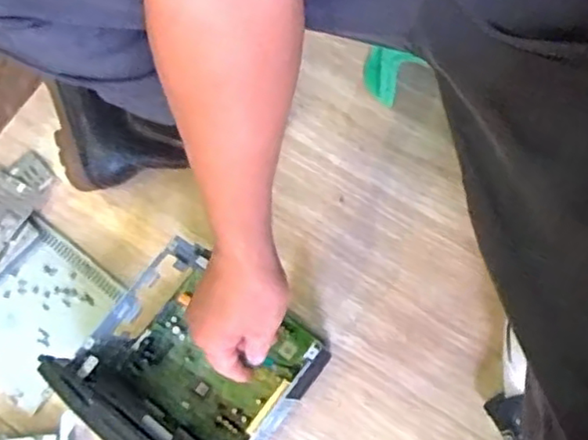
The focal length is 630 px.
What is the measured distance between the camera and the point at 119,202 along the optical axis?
0.782m

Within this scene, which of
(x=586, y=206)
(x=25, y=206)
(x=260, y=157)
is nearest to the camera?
(x=586, y=206)

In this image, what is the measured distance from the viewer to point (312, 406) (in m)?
0.675

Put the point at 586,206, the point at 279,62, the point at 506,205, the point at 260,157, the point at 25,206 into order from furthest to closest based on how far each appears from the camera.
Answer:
the point at 25,206
the point at 260,157
the point at 279,62
the point at 506,205
the point at 586,206

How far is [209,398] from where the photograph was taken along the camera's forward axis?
27.10 inches

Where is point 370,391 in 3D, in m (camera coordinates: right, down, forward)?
(0.084, 0.179, 0.672)

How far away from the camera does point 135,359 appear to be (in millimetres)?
693

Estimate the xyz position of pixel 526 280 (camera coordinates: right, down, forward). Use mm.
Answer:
(115, 30, 298)

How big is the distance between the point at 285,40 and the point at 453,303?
40.5cm

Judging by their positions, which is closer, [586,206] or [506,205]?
[586,206]

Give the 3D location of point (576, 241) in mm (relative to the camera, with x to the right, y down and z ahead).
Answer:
(137, 11, 288)

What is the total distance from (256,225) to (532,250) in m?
0.224

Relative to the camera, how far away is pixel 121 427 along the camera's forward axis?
23.28 inches

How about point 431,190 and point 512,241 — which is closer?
point 512,241

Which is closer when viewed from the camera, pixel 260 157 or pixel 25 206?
pixel 260 157

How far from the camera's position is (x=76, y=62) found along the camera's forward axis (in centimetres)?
49.2

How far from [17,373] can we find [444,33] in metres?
0.594

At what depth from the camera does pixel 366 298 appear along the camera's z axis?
698mm

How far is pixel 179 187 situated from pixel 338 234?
0.646ft

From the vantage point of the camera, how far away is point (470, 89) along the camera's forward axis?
37.5 cm

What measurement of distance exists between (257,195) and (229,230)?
0.031 m

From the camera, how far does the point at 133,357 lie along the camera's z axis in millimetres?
693

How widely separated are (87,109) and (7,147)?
0.167 metres
